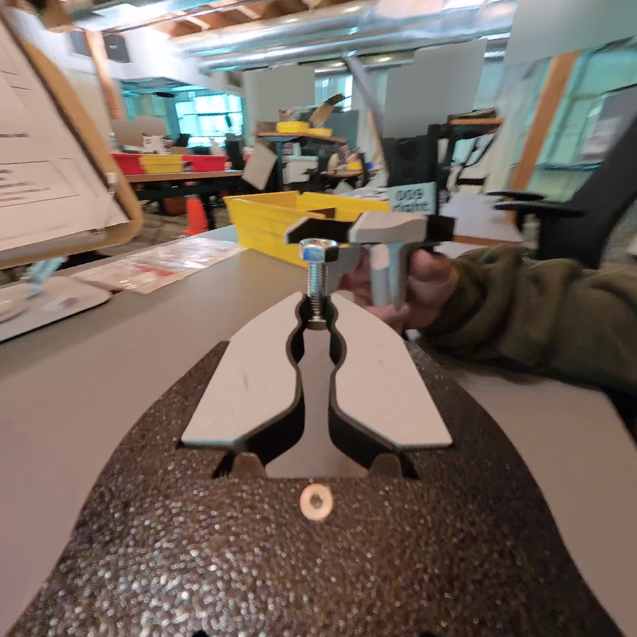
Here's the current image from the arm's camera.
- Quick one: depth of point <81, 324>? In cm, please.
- 32.3 centimeters, roughly.
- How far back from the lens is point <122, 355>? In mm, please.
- Roughly 275 millimeters from the viewpoint.
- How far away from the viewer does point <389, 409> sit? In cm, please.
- 7.0 centimeters or so.
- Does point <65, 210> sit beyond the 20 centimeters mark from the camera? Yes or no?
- Yes
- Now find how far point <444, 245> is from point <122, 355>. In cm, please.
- My estimate is 65.3 centimeters.
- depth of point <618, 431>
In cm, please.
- Somewhere near 20.5 centimeters.
